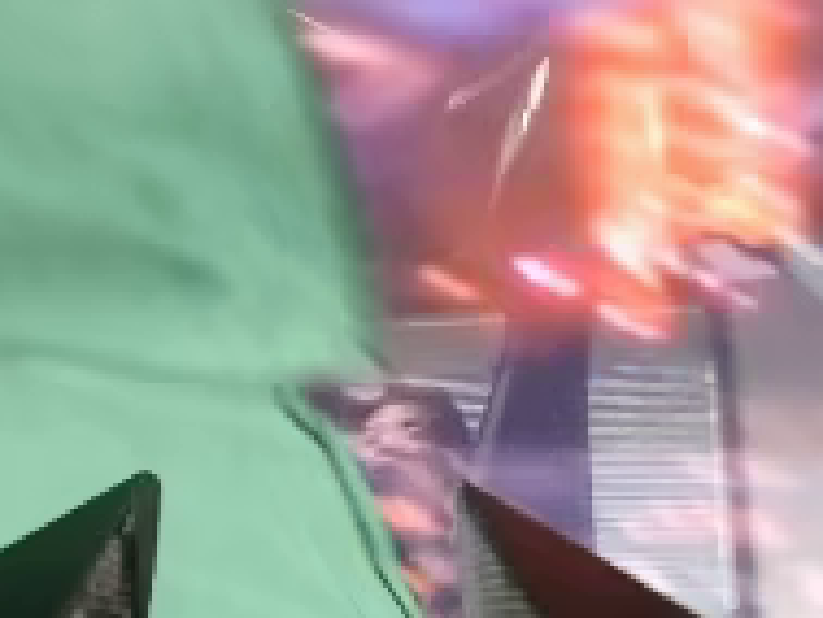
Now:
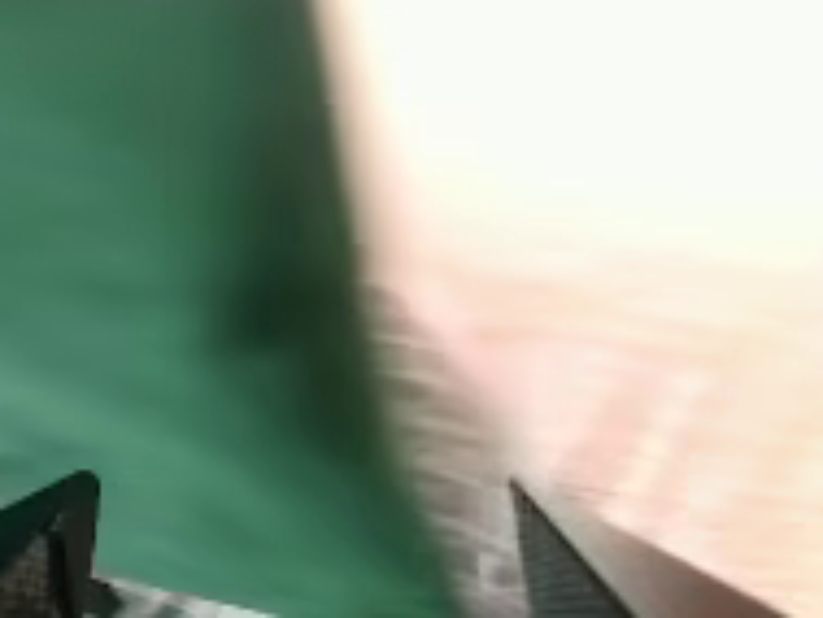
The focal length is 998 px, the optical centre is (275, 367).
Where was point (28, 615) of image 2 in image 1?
on the gripper
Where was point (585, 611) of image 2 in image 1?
on the gripper
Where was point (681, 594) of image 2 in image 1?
on the gripper
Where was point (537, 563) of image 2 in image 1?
on the gripper
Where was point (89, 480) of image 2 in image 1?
on the gripper
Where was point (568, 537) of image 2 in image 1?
on the gripper
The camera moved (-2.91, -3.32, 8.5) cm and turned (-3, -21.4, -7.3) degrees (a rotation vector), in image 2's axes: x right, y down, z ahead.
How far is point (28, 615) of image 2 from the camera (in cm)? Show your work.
Match in image 1: it moves with the camera, so can't triangulate
Estimated depth ≈ 13.7 cm
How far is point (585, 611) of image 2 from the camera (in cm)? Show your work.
Match in image 1: it moves with the camera, so can't triangulate
Estimated depth ≈ 13.6 cm
